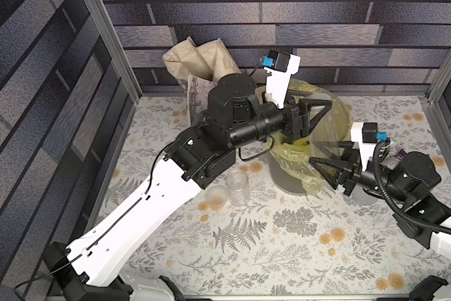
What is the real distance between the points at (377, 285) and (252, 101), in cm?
64.6
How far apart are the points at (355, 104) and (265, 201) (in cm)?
53.4
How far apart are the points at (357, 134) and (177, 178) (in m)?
0.32
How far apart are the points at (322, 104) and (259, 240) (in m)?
0.50
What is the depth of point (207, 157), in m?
0.44
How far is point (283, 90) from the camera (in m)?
0.52
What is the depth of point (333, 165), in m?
0.61
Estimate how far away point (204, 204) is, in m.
0.94
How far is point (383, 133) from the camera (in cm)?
57.5
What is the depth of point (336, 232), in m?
0.89
